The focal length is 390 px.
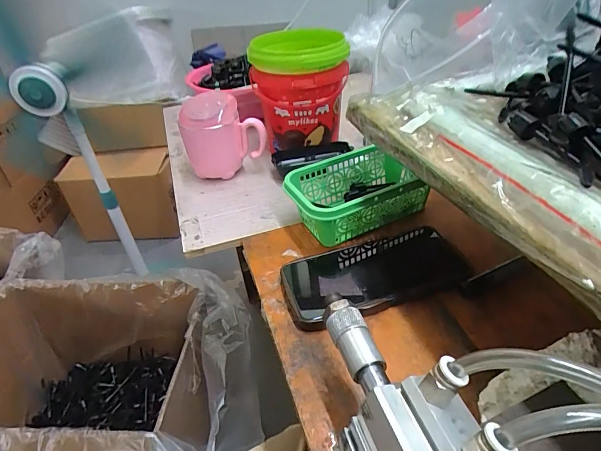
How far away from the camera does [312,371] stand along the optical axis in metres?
0.297

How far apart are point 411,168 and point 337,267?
16.0cm

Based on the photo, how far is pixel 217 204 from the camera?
19.35 inches

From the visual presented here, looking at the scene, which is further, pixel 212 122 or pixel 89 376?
pixel 89 376

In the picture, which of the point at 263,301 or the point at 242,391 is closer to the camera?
the point at 263,301

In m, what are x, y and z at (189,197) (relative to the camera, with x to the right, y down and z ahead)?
(-0.146, -0.036, 0.508)

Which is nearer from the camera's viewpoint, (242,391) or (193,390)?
(242,391)

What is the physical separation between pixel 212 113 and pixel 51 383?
797 millimetres

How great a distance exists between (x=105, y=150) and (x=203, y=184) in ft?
3.982

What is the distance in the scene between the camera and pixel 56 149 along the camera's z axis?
6.249 feet

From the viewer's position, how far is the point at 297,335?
32.4 centimetres

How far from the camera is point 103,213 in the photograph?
154.0 centimetres

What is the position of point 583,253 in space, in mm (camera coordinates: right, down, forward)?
(127, 12, 175)

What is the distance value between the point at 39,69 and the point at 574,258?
3.266 feet

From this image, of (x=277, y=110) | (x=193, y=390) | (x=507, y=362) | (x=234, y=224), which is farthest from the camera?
(x=193, y=390)

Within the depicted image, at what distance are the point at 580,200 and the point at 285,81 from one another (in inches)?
14.57

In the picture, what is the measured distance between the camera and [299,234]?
434 mm

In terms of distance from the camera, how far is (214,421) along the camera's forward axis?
518 mm

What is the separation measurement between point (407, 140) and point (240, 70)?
0.447 metres

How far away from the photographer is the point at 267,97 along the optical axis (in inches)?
20.36

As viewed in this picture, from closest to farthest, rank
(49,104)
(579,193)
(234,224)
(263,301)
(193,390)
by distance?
1. (579,193)
2. (263,301)
3. (234,224)
4. (193,390)
5. (49,104)

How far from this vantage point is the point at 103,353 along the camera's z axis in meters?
0.909

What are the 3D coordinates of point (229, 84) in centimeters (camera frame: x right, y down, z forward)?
(-11.9, -23.8, 65.3)
